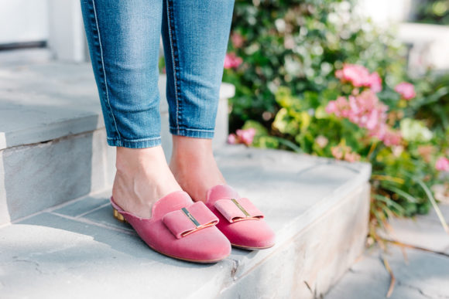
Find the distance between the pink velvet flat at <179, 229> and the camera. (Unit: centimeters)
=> 114.5
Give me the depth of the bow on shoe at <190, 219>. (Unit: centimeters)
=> 116.3
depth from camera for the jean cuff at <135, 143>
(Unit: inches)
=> 47.1
